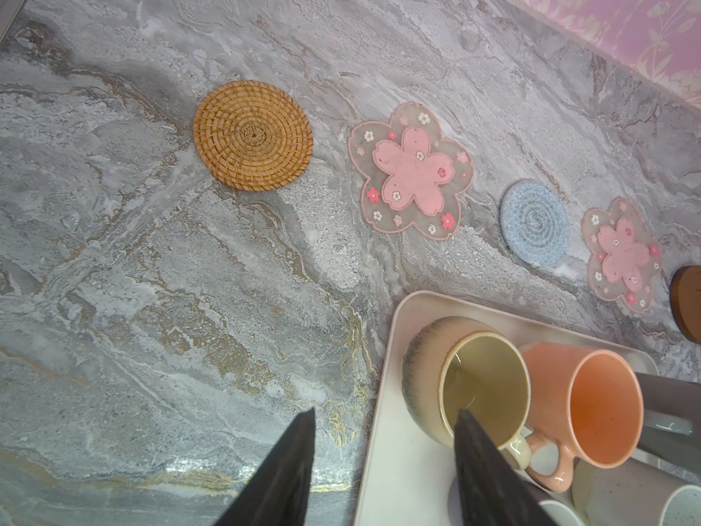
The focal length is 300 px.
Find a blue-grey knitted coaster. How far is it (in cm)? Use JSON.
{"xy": [534, 219], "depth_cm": 37.9}
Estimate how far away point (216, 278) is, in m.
0.268
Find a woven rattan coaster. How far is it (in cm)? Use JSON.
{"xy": [251, 123], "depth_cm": 29.1}
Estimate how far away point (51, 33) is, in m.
0.256
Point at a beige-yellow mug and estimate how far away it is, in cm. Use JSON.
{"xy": [463, 364], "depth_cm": 30.2}
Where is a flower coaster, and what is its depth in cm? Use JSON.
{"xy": [416, 167], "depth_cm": 34.3}
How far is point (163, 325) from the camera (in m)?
0.252
